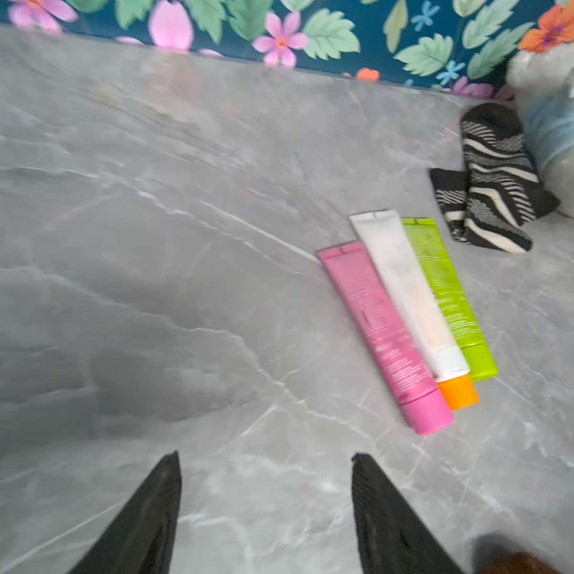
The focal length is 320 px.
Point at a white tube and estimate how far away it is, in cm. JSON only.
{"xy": [377, 226], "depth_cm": 29.7}
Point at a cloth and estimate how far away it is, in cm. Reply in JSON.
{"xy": [492, 198], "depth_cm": 34.0}
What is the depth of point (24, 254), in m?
0.21
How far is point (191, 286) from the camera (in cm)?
23.6
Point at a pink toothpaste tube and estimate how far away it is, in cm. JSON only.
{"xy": [348, 264], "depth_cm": 27.0}
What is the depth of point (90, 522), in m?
0.17
